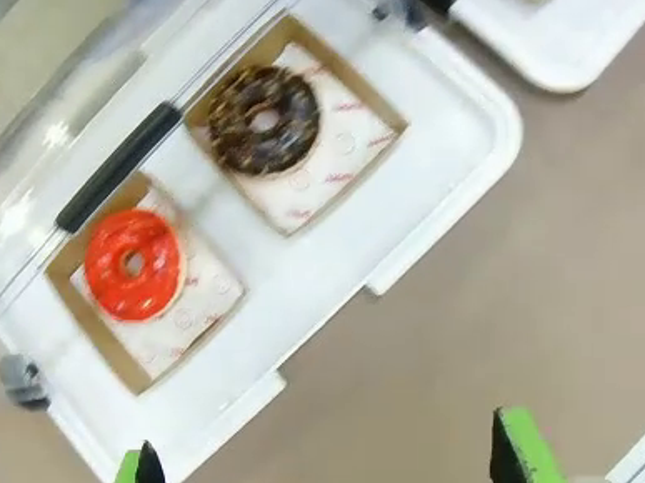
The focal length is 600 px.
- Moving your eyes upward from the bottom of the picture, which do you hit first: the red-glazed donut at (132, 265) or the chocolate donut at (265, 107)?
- the red-glazed donut
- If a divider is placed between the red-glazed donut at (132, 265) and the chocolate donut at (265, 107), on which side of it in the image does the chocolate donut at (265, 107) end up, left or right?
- right
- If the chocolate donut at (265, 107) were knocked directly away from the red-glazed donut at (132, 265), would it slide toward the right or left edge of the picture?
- right
